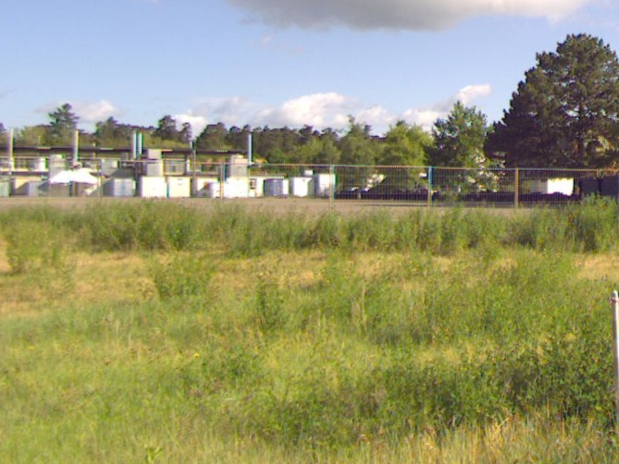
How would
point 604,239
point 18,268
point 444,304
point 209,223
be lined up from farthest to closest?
1. point 209,223
2. point 604,239
3. point 18,268
4. point 444,304

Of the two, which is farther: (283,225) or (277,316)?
(283,225)

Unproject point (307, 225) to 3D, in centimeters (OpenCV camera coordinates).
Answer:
(2, -11, 1747)

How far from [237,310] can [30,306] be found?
9.67ft

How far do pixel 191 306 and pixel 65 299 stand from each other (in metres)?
2.43

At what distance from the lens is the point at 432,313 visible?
26.3ft

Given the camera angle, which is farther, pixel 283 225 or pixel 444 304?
pixel 283 225

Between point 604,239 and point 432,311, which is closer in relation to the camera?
point 432,311

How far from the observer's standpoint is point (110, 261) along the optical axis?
50.1 feet

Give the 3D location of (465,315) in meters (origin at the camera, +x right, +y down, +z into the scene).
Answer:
(1.41, 0.74, 8.27)

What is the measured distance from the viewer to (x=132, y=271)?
45.3ft

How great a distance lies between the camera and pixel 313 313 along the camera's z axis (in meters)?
8.78

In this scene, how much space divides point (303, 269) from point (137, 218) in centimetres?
545

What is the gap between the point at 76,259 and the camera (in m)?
15.4

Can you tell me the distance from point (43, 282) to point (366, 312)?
17.6ft

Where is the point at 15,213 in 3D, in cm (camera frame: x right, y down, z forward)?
(-565, -40, 2023)

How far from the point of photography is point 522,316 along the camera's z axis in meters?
8.14

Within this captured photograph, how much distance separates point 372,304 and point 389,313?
180mm

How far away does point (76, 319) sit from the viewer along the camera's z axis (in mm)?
9263

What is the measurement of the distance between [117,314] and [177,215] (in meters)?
8.52

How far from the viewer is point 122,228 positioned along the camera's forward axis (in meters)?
18.8

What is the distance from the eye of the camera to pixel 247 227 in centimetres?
1645

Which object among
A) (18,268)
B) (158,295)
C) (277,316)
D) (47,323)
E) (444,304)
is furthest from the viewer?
(18,268)
